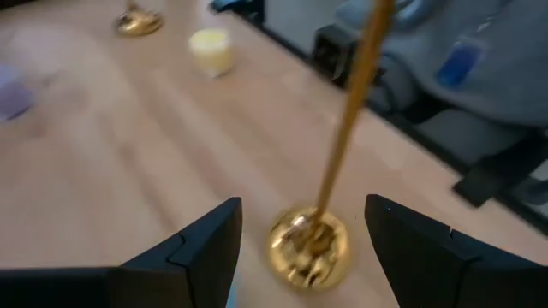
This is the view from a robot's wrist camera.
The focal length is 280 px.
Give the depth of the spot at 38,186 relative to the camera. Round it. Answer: 25 cm
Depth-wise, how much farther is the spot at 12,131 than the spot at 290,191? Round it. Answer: 4 cm
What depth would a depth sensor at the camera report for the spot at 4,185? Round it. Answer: 25 cm
